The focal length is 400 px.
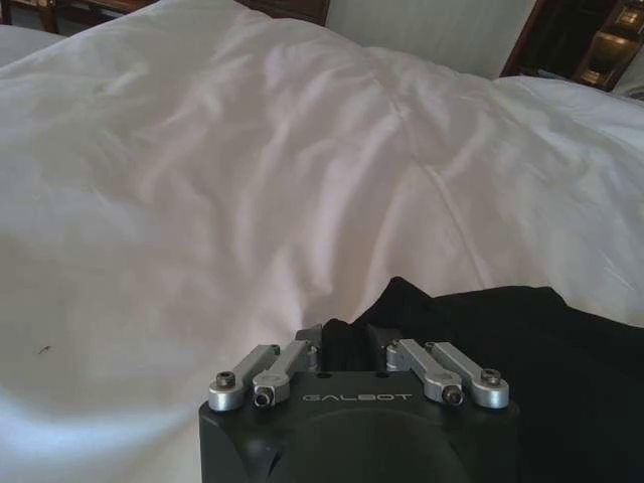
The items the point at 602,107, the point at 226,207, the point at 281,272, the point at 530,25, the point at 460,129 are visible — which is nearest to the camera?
the point at 281,272

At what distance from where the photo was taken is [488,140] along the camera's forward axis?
2.194 feet

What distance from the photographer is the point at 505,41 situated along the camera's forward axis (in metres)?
3.04

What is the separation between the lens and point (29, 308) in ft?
0.64

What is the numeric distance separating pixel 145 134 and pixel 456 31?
324.3 cm

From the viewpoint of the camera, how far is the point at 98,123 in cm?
33.9

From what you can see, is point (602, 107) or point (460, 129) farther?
point (602, 107)

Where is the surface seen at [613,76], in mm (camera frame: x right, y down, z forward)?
(1457, -856, 1975)

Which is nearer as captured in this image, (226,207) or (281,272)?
(281,272)

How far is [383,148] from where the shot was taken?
1.598 ft

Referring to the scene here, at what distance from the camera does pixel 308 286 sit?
0.892ft

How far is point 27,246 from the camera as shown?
223mm

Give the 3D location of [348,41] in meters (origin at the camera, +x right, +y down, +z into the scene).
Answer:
(0.072, -0.580, 1.113)

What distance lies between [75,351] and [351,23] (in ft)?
10.47

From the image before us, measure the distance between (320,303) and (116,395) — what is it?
0.13 metres

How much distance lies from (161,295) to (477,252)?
0.867 feet

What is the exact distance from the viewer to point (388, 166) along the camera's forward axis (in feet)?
1.47

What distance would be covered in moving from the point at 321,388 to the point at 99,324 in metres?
0.14

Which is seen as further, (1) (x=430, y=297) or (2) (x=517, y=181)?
(2) (x=517, y=181)

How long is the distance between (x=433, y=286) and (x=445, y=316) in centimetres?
3.7

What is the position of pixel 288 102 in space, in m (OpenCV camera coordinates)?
(-0.049, -0.204, 0.557)

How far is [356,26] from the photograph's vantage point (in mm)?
2896

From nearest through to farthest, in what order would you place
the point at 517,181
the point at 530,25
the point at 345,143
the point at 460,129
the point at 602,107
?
the point at 345,143
the point at 517,181
the point at 460,129
the point at 602,107
the point at 530,25
